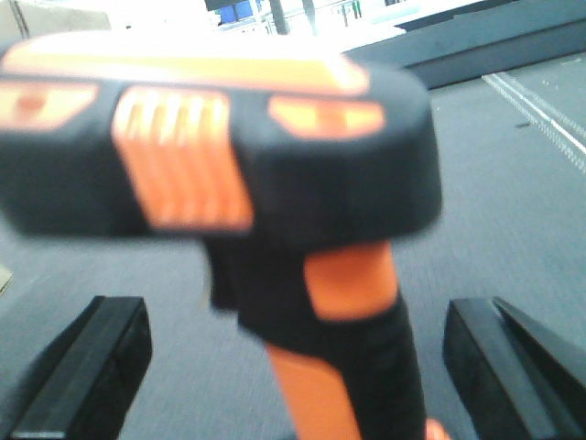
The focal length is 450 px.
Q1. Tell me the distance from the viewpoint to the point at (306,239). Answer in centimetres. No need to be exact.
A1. The camera sees the point at (306,239) at a depth of 9 cm.

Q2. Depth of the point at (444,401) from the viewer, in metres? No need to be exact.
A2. In camera coordinates, the point at (444,401) has a depth of 0.20 m.

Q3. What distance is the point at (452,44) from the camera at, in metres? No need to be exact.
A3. The camera sees the point at (452,44) at a depth of 0.62 m.

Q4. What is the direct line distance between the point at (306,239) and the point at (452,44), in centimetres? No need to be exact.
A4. The estimated distance from the point at (452,44) to the point at (306,239) is 61 cm.

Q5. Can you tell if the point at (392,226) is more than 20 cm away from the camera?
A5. no

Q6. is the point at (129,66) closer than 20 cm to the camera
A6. yes

